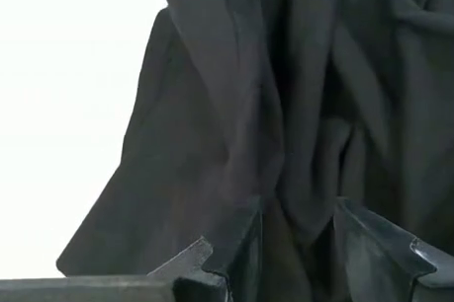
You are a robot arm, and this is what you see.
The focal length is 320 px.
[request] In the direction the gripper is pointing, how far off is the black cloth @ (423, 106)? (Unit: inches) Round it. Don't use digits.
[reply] two inches
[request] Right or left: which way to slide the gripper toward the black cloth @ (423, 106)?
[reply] right
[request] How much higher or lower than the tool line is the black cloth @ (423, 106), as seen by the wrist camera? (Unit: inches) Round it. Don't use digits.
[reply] up one inch
